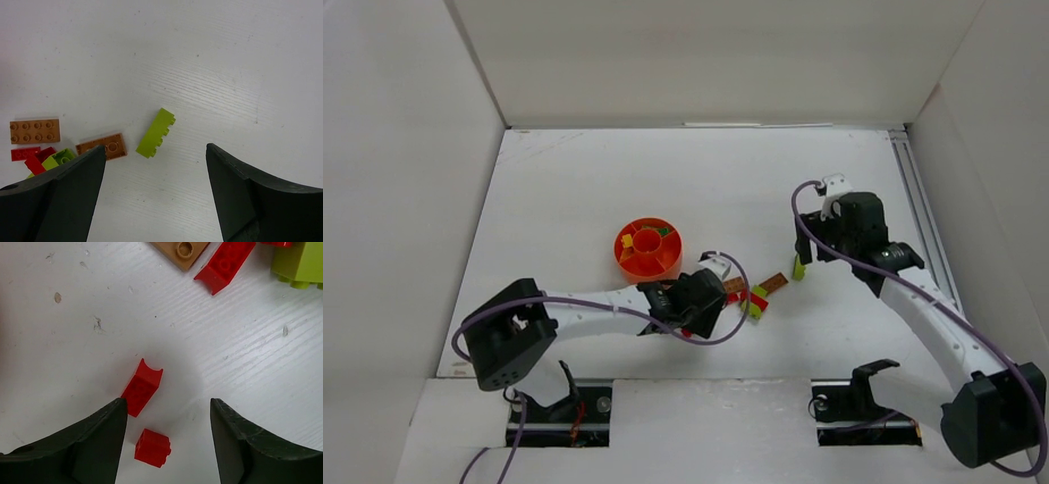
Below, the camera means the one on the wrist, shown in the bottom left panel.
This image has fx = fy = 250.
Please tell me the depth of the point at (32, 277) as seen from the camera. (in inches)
Depth: 5.8 inches.
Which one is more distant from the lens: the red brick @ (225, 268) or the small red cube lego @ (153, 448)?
That would be the small red cube lego.
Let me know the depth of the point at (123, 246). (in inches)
The depth is 5.7 inches.
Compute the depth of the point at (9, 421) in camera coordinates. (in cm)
The point at (9, 421) sits about 16.9 centimeters away.
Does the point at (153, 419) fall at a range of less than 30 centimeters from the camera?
Yes.
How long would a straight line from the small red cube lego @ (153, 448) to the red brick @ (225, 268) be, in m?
Close to 0.118 meters.
